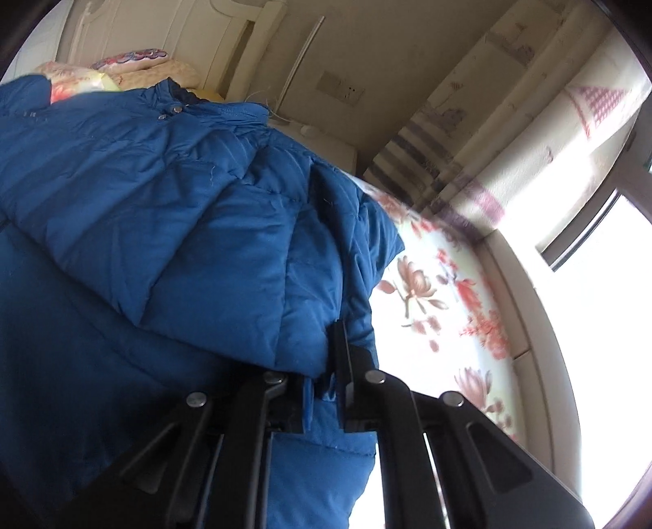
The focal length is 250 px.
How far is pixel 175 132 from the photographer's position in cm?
16.6

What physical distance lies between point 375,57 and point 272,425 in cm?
106.0

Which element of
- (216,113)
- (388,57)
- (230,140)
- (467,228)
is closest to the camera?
(230,140)

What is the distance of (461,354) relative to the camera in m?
0.201

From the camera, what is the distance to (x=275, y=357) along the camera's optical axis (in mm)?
90

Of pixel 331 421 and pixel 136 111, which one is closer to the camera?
pixel 331 421

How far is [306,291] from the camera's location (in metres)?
0.114

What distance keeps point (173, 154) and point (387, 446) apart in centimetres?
20.8

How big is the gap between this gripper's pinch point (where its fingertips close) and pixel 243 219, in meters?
0.078

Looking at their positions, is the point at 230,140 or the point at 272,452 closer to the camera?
the point at 272,452

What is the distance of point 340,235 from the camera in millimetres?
146

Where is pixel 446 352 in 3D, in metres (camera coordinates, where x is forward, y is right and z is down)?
(0.194, 0.106, 0.074)

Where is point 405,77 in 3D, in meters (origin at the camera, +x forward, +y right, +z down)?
(0.719, 0.306, -0.727)

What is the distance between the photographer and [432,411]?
2.64 inches

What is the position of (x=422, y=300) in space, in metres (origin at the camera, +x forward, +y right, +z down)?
(0.224, 0.091, 0.031)

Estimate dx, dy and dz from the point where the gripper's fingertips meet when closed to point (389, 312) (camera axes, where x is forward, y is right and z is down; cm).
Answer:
(6.5, 5.0, -0.1)

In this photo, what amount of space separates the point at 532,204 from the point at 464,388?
0.327m

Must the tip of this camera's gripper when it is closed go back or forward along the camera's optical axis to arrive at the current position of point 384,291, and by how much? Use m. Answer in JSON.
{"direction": "forward", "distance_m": 0.078}

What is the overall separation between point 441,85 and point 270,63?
64.7 centimetres

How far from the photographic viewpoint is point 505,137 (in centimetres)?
27.3

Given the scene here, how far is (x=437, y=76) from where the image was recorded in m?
0.683

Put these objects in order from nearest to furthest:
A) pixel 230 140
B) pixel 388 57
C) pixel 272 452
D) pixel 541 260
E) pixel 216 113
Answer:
pixel 272 452
pixel 230 140
pixel 216 113
pixel 541 260
pixel 388 57

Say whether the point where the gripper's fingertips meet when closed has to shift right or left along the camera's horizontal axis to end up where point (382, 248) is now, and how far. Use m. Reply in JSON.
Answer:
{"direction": "right", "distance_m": 0.039}

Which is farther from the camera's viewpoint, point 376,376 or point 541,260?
point 541,260

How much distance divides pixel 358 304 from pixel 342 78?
3.222 ft

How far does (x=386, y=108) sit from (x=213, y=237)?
3.218 feet

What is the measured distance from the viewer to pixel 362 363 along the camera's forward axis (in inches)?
3.50
